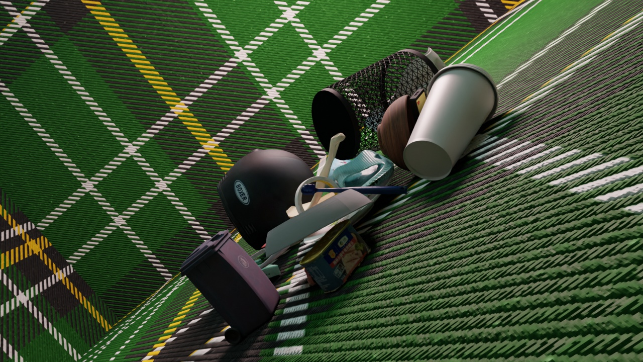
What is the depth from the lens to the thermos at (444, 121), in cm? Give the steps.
Edge pixels: (484, 69), (409, 170)
Actual span across the line of sight ≈ 21.9 cm
Apparent span = √((484 − 409)² + (170 − 69)²) = 126 px
Focal length ≈ 460 px
Depth = focal length × actual span / apparent span = 460 × 21.9 / 126 = 80.0 cm
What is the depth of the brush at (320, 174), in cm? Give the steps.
Edge pixels: (343, 133), (291, 217)
Actual span across the line of sight ≈ 20.3 cm
Apparent span = √((343 − 291)² + (217 − 133)²) = 99 px
Depth = focal length × actual span / apparent span = 460 × 20.3 / 99 = 94.3 cm
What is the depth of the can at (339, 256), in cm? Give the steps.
Edge pixels: (358, 234), (309, 283)
Actual span across the line of sight ≈ 10.2 cm
Apparent span = √((358 − 309)² + (283 − 234)²) = 69 px
Depth = focal length × actual span / apparent span = 460 × 10.2 / 69 = 68.0 cm
